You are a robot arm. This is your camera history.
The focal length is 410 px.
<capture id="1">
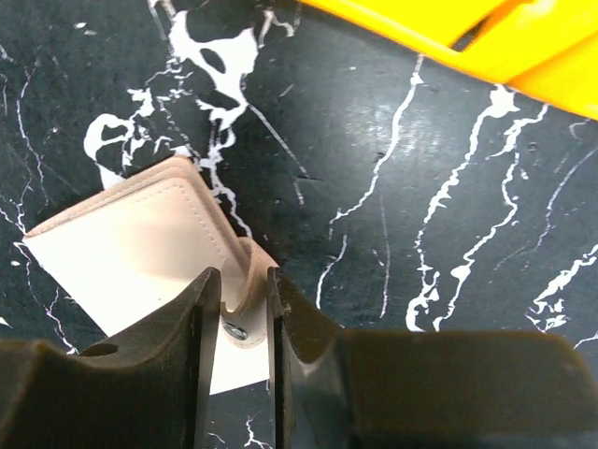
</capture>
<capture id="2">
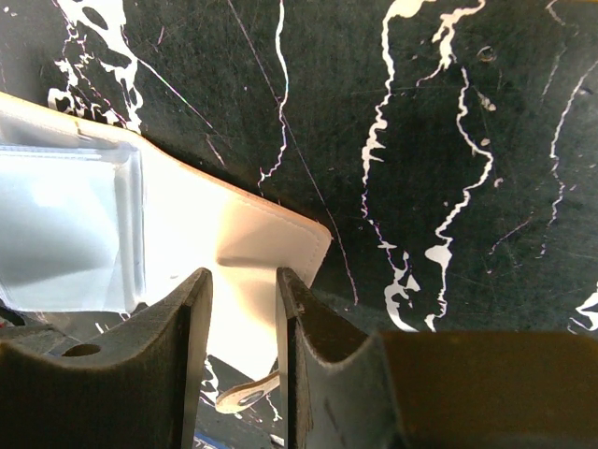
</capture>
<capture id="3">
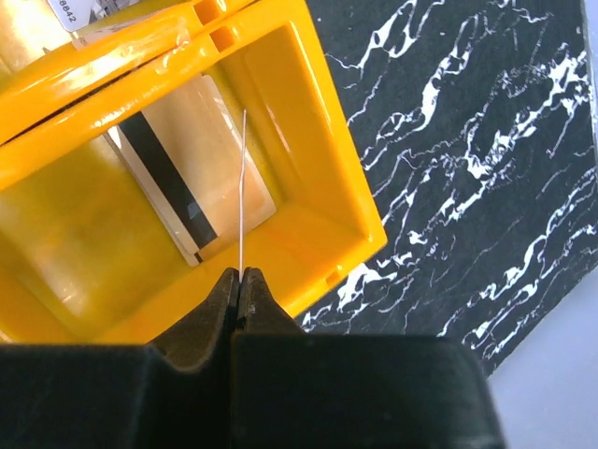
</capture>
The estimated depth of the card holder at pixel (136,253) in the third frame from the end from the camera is 150mm.
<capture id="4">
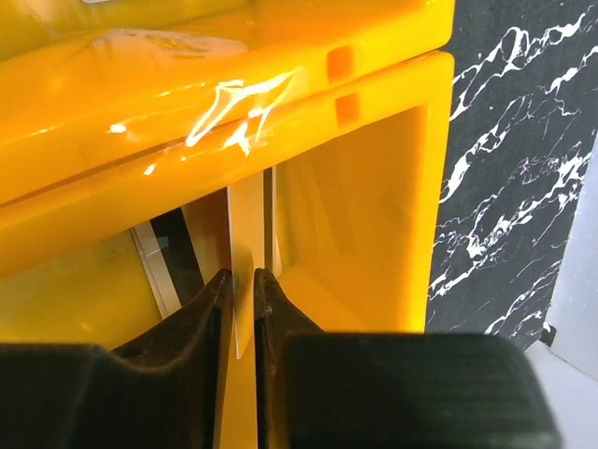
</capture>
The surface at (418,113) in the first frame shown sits 138mm from the camera.
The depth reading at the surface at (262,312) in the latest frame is 97mm.
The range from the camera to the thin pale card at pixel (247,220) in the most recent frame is 142mm.
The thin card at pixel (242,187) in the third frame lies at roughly 229mm from the camera.
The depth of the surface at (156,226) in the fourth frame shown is 150mm.
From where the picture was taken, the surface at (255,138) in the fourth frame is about 74mm away.
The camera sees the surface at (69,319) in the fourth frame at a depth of 148mm.
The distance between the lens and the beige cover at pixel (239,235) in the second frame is 145mm.
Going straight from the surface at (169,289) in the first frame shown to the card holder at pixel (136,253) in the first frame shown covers 20mm.
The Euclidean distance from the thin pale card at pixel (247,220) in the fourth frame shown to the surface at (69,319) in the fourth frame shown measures 80mm.
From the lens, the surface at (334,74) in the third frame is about 247mm away.
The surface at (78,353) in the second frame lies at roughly 68mm from the camera.
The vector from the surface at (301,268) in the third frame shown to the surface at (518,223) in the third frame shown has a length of 286mm.
